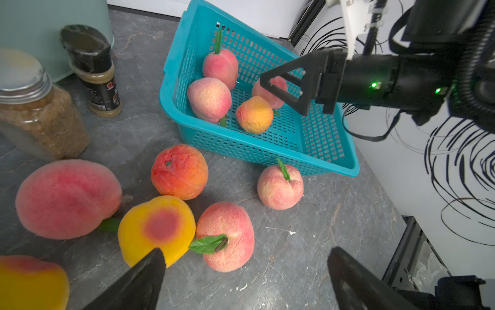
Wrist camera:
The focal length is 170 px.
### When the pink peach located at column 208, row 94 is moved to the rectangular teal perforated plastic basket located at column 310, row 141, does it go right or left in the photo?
right

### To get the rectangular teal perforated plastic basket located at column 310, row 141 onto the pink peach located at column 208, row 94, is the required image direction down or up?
up

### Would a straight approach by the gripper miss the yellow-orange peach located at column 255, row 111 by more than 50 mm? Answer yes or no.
no

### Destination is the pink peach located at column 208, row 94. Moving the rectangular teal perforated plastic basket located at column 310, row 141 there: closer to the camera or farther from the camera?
closer

